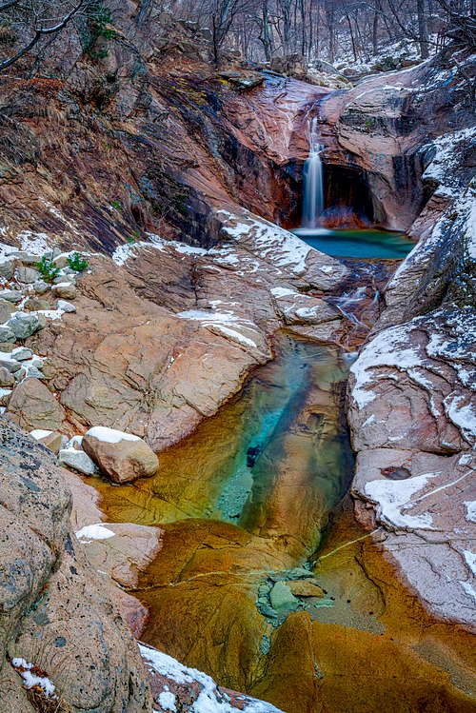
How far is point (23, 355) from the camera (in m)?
5.74
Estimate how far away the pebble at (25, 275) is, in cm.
650.4
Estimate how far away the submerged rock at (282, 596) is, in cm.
332.0
